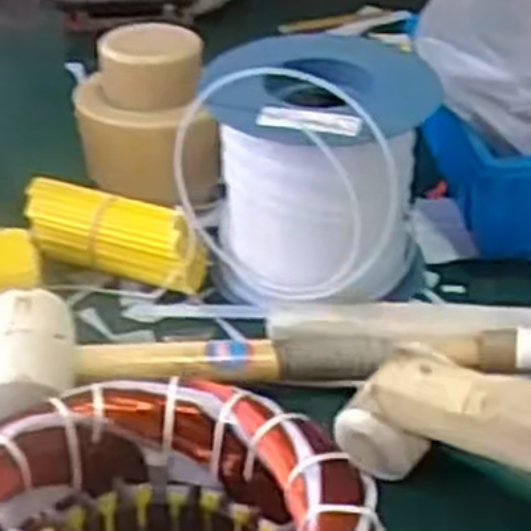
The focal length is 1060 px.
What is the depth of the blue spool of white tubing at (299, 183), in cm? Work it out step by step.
Opposite edges: (319, 34), (319, 301)
Physical size: about 17.4 cm
Size in pixels = 301 - 34 = 267 px
Distance from the camera = focal length * physical size / size in pixels = 1060 * 17.4 / 267 = 69.1 cm
